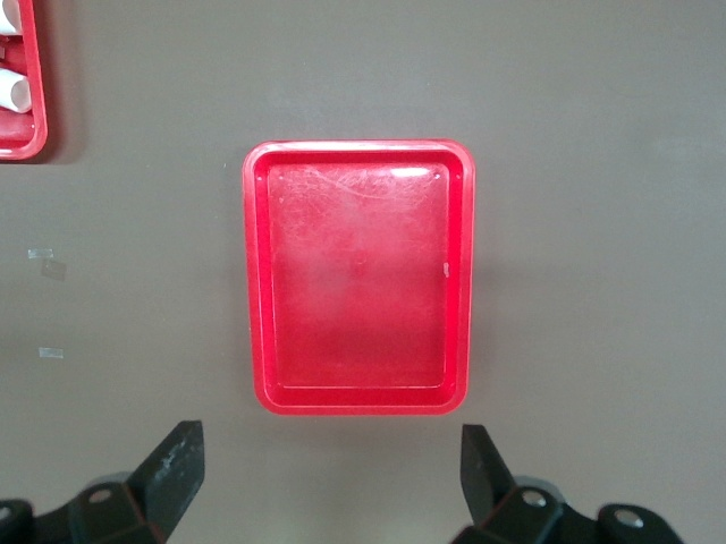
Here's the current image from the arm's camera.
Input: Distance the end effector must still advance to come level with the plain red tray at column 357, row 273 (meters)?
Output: ~0.392 meters
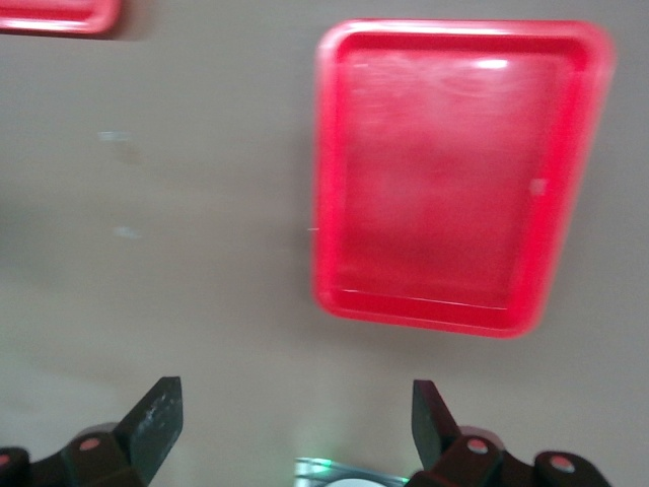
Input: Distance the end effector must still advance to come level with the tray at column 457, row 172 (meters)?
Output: ~0.286 meters
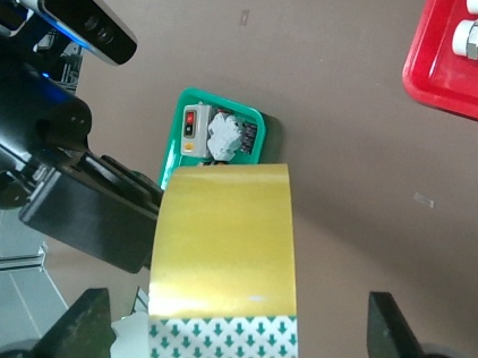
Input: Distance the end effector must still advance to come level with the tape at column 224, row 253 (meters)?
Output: ~0.020 meters
